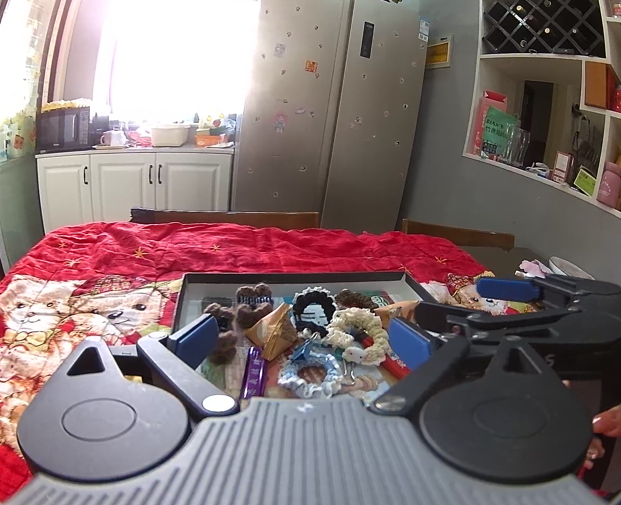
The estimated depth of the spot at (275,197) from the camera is 56 in.
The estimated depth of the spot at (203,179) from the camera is 63 in.
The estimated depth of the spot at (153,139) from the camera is 59 in.
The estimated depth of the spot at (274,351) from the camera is 11 in.
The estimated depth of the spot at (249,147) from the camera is 50 in.
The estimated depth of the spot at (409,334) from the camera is 5 in.
